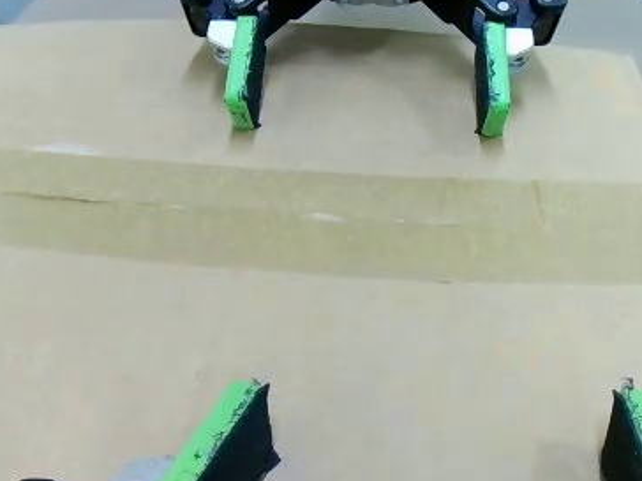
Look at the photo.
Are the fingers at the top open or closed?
They are open, with a wide gap between them.

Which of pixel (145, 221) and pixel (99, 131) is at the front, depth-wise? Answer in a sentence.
Of pixel (145, 221) and pixel (99, 131), the camera is closer to pixel (145, 221).

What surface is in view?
It is a tan cardboard surface with a wide strip of packing tape across it.

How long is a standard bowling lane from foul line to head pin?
It is 60 feet, or about 18.3 metres.

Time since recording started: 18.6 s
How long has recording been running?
Recording has been running for 18.6 seconds.

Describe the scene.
Two pairs of green and black gripper fingers face each other, one at the top of the view and one at the bottom. Between them is flat tan cardboard with a wide band of tape running across it. Nothing is held in either pair of fingers.

